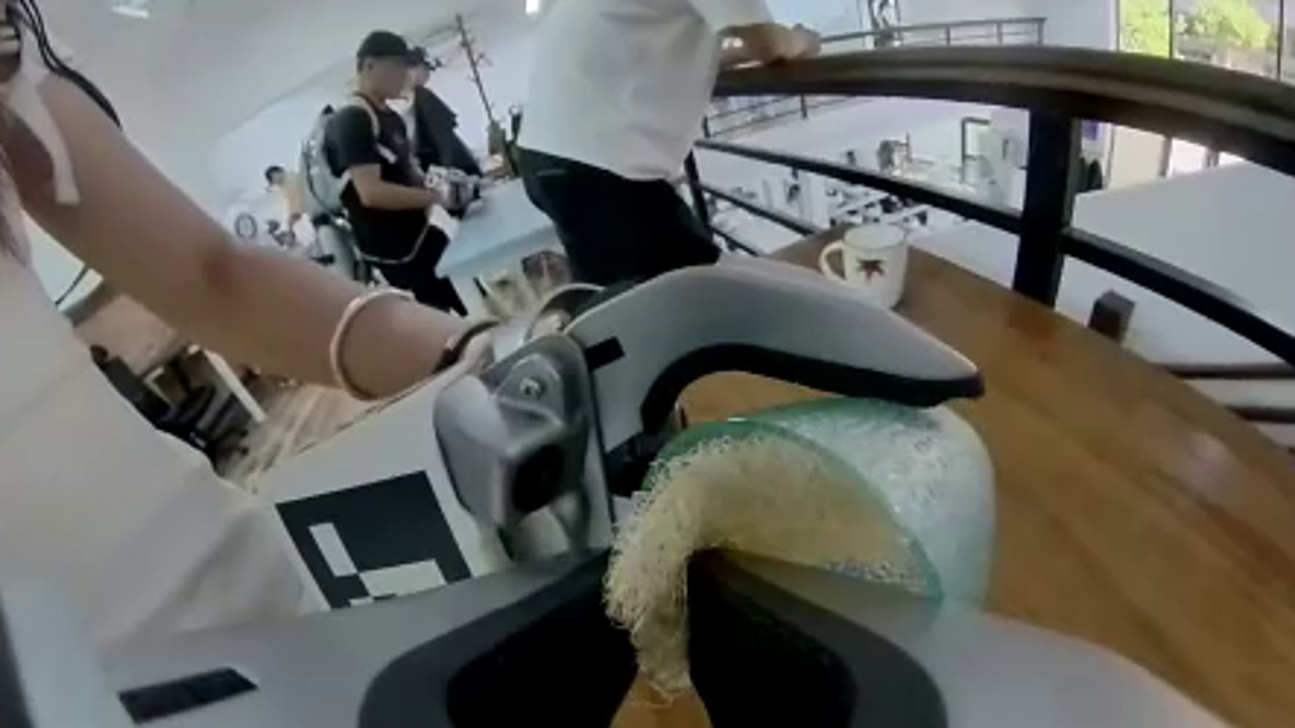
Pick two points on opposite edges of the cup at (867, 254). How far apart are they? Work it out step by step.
Real size ~ 8.7 cm
Edge pixels: (838, 240), (904, 273)
Size in pixels = sqrt((904 - 838)**2 + (273 - 240)**2) = 74 px
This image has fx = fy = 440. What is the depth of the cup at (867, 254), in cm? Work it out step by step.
Depth = focal length * real size / size in pixels = 440 * 8.7 / 74 = 51.7 cm
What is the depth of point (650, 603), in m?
0.09
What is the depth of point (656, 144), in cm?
90.8
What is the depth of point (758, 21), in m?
0.72
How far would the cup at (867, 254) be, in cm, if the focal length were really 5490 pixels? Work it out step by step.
Depth = focal length * real size / size in pixels = 5490 * 8.7 / 74 = 645.4 cm
